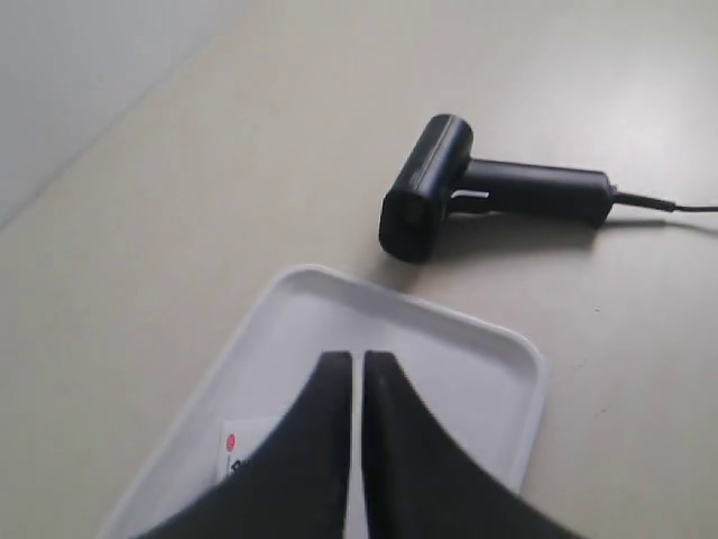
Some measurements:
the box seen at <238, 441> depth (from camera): 0.326m
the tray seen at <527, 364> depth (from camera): 0.339m
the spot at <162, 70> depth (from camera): 0.586m
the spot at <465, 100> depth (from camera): 0.517m
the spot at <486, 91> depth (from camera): 0.523m
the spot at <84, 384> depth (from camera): 0.367m
